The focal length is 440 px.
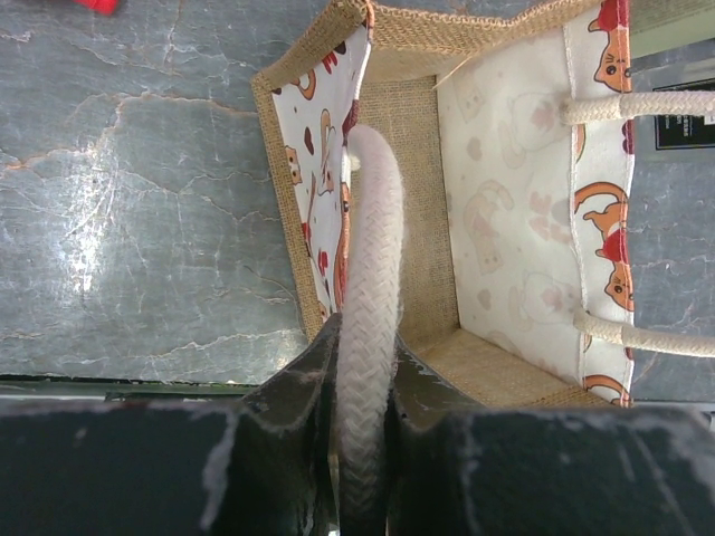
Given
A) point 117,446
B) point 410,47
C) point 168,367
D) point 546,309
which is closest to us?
point 117,446

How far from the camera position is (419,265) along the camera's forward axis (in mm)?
339

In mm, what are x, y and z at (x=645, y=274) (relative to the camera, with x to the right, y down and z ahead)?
(292, 7, 449)

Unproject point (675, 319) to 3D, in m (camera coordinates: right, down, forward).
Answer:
(0.350, 0.059, 0.485)

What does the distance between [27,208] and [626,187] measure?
1.026 ft

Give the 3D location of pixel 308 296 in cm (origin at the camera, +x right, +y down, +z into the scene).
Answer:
(-3.9, 2.0, 30.4)

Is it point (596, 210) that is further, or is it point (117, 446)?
point (596, 210)

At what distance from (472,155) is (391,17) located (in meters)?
0.16

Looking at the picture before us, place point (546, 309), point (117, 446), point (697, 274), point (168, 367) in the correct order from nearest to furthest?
point (117, 446)
point (546, 309)
point (168, 367)
point (697, 274)

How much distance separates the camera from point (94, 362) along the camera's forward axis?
266 mm

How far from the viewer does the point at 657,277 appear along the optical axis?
45.8cm

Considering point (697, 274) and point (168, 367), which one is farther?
point (697, 274)

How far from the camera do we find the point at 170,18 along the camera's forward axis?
247 millimetres

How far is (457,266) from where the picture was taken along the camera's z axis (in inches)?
13.46

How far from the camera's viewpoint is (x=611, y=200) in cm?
21.3

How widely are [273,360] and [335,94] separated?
0.20 meters

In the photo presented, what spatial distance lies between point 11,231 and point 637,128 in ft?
1.62

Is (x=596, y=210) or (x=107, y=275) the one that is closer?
(x=596, y=210)

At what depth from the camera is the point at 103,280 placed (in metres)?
0.26

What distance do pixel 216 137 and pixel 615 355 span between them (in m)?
0.26

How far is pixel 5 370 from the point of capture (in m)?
0.25

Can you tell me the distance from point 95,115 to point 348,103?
0.17 m

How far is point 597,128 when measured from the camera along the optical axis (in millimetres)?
209
